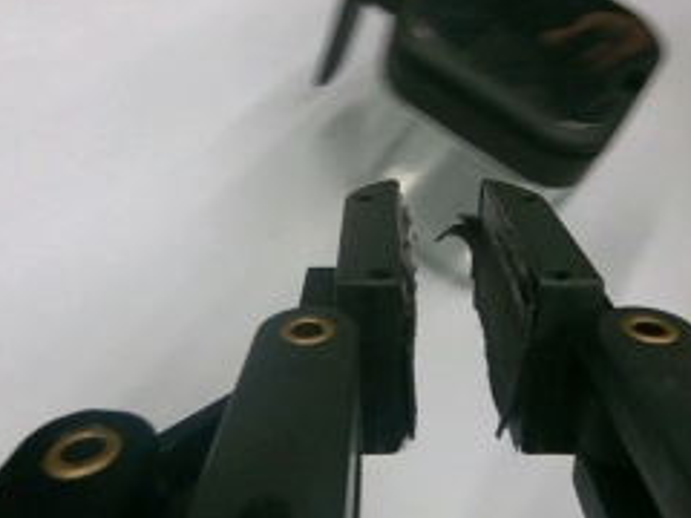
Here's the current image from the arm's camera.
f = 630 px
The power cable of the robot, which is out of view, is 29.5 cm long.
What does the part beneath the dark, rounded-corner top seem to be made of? It seems to be made of clear glass or plastic.
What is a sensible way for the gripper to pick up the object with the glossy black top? Grip it gently but firmly from the sides and keep it upright while lifting.
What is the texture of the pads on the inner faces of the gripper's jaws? Ragged and torn
the point at (x=159, y=315) further from lens than the point at (x=603, y=220)
Answer yes or no. no
Under 9.7 cm from the camera, the lid at pixel (x=519, y=53)? Answer yes or no. no
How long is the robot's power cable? The power cable is 29.5 cm long.
Give the 3D distance separating the point at (x=102, y=248) and the lid at pixel (x=519, y=53). (in centimetres) 15.3
